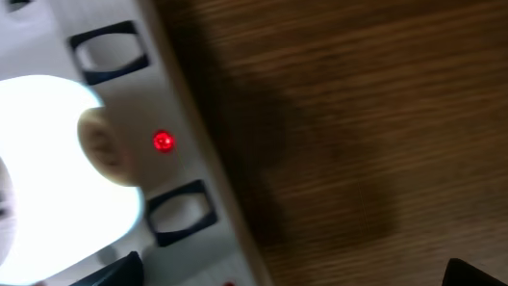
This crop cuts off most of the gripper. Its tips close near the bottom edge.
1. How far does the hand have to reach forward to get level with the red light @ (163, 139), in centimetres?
The red light @ (163, 139): 2.1 centimetres.
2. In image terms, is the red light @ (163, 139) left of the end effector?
yes
